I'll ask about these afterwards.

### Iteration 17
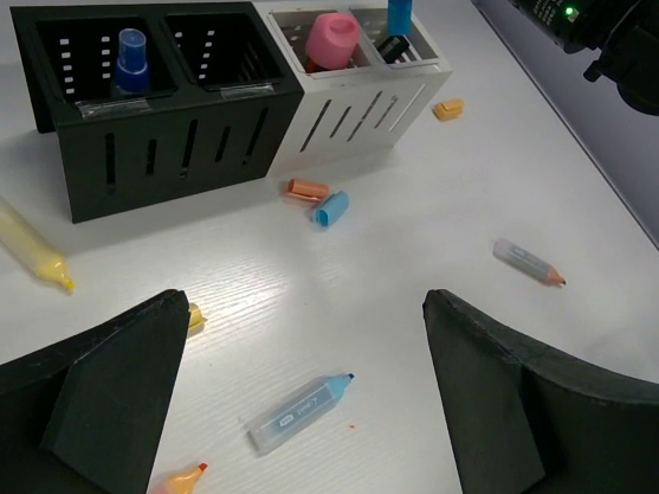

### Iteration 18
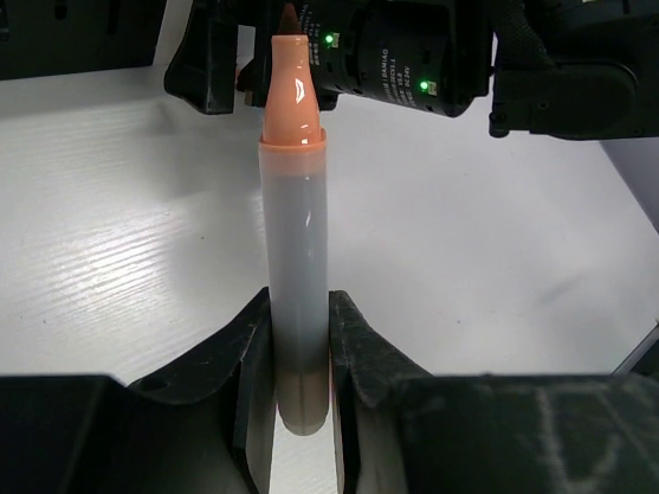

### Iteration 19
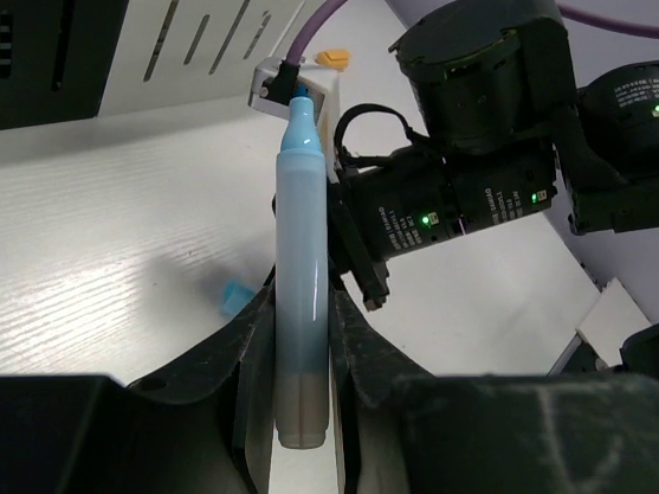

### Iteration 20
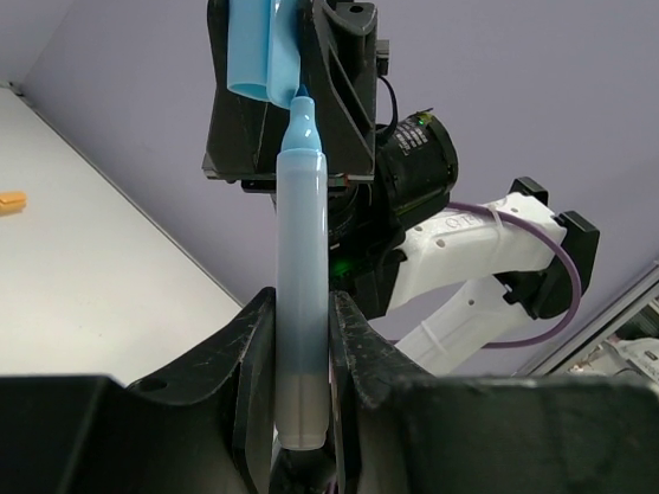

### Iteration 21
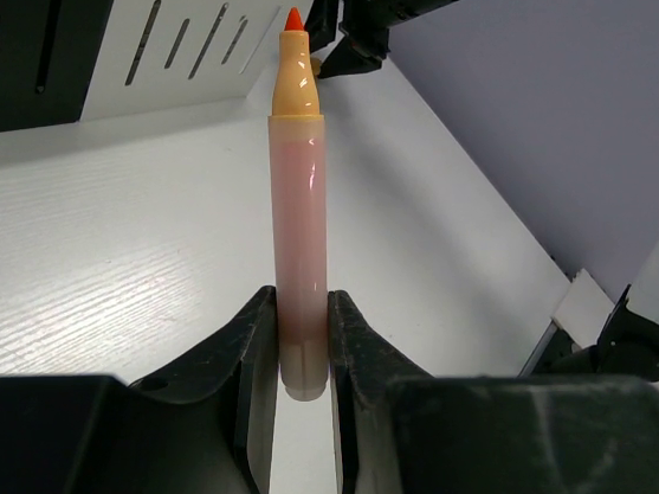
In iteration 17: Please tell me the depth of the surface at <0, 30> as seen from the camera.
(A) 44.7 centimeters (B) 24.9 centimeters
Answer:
A
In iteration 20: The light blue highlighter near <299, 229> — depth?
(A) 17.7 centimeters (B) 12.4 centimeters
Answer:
B
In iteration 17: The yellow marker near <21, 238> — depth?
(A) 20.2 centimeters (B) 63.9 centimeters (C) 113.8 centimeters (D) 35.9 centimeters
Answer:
D
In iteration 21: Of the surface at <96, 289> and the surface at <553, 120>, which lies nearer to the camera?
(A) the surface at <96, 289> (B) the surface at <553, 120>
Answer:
A
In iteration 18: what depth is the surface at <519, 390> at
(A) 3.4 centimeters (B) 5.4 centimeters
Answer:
A
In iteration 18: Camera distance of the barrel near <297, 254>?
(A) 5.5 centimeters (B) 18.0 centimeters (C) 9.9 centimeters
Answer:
C
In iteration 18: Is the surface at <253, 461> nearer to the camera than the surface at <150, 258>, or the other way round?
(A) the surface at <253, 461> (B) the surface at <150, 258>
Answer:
A
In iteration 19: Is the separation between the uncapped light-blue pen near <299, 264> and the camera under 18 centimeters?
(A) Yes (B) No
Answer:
A
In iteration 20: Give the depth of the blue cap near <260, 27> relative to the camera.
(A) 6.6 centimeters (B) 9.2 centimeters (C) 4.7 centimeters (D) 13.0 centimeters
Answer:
D
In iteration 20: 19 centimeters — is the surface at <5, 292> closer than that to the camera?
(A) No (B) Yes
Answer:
A
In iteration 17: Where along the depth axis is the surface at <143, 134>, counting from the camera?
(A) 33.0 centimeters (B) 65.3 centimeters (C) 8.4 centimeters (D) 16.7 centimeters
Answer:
A
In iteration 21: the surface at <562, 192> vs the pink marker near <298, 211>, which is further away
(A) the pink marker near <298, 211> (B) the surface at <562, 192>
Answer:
B
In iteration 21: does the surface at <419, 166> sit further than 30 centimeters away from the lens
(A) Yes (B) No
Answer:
A
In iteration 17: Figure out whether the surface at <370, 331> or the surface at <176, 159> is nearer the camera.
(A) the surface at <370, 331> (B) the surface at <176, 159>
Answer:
B
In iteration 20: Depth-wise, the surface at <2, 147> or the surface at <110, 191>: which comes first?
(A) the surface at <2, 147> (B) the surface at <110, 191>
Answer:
A
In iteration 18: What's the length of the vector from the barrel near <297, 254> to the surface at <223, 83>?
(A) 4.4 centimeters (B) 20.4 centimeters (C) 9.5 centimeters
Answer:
B
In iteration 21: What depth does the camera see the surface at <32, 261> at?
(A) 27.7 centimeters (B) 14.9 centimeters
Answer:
A
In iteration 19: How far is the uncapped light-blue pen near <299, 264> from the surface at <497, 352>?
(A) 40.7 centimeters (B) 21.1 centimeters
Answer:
A
